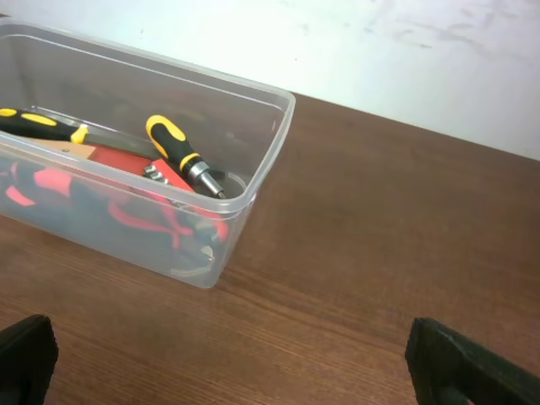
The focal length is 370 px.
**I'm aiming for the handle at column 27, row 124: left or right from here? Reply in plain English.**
The answer is left.

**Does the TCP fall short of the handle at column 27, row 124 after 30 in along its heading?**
no

